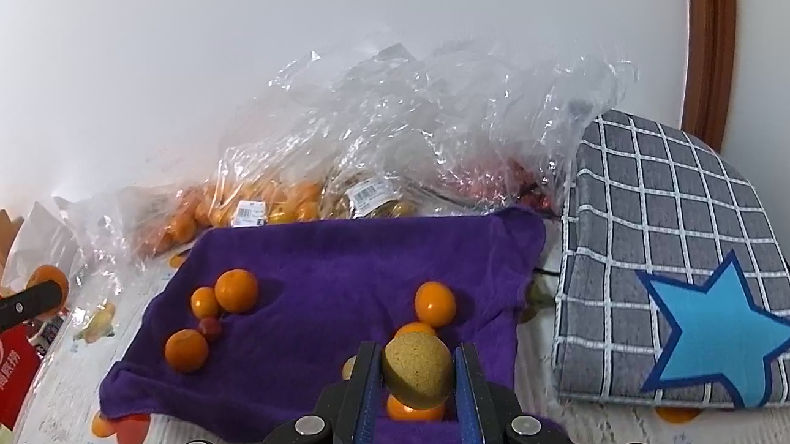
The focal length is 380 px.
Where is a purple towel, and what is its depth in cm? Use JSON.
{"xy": [340, 284], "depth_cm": 34.9}
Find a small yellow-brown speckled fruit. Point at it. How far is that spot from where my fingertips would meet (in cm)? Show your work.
Where the fingertips would meet: pixel (420, 361), depth ≈ 12.9 cm
Small yellow-brown speckled fruit: pixel (418, 375), depth ≈ 11.1 cm
Forward = object depth - fingertip depth = 11.1 - 12.9 = -1.8 cm
Right of the fingertips ≈ -0.1 cm
Down from the fingertips ≈ -0.1 cm
Distance = √(forward² + right² + down²) = √((-1.8)² + (-0.1)² + (-0.1)²) = 1.8 cm
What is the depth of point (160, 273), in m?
0.412
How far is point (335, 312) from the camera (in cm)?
32.1
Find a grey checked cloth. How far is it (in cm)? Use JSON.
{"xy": [653, 201], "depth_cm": 31.1}
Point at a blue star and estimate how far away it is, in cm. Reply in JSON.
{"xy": [724, 339], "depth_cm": 21.3}
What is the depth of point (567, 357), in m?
0.236
